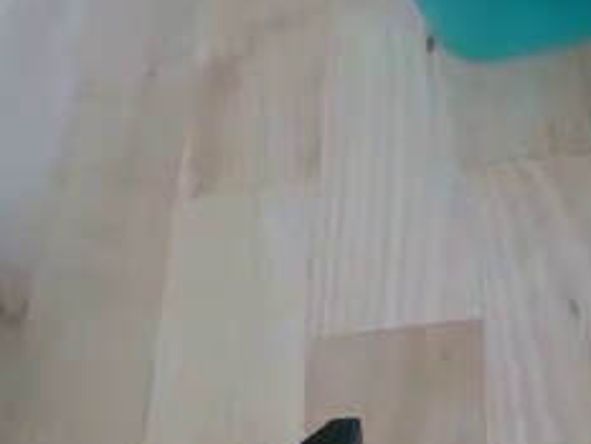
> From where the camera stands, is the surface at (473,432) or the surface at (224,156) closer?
surface at (473,432)
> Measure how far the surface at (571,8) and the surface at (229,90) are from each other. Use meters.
0.113
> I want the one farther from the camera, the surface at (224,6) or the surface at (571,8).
surface at (224,6)
